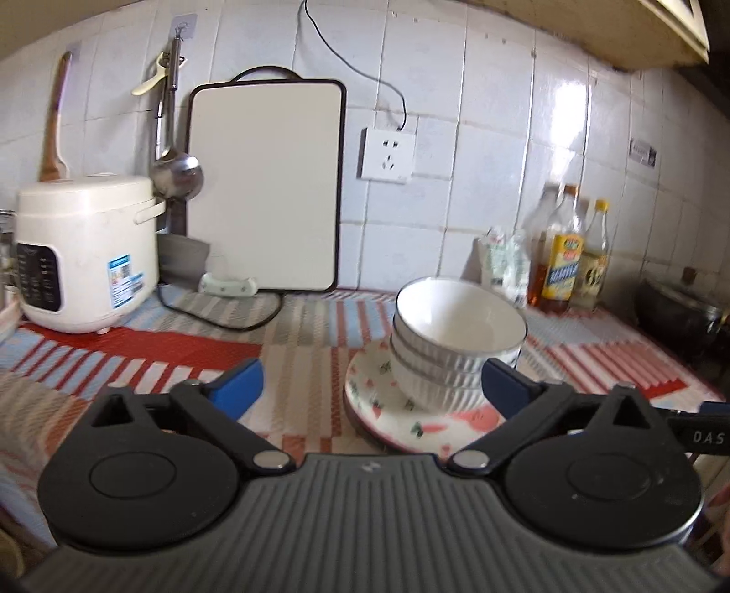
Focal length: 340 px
Can you tell me which is farther away, the spot at pixel column 313, row 222 or the round strawberry-print plate @ column 398, row 413? Tell me briefly. Answer: That would be the spot at pixel column 313, row 222.
how far between the round strawberry-print plate @ column 398, row 413 and the spot at pixel column 161, row 351
Answer in centimeters. Tell me briefly. Answer: approx 30.4 cm
Which sits further from the lens, the spot at pixel column 161, row 351 or the spot at pixel column 298, row 54? Tell me briefly. Answer: Looks like the spot at pixel column 298, row 54.
Tell me the distance from the viewpoint to the spot at pixel column 325, row 11. Answer in centimeters. Tell me briefly. Answer: 45.9 cm from the camera.
Please report the distance between the lens and the spot at pixel column 394, row 398. Answer in centimeters. Tell me briefly. Answer: Roughly 32.2 cm.
